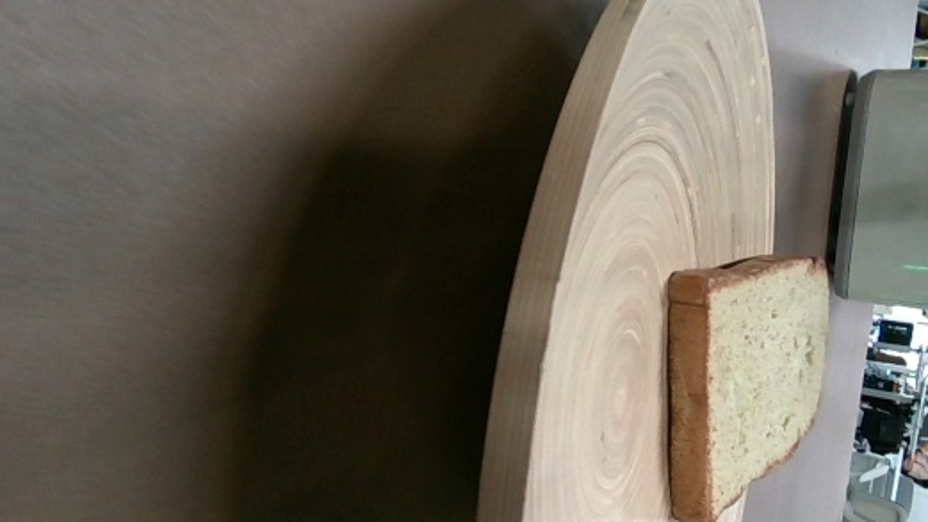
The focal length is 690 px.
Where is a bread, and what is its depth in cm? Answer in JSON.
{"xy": [750, 318], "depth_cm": 32.0}
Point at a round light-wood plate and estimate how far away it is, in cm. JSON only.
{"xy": [656, 184], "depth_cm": 25.8}
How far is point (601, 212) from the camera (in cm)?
21.7
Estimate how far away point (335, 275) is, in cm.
15.3
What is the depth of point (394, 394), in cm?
17.3
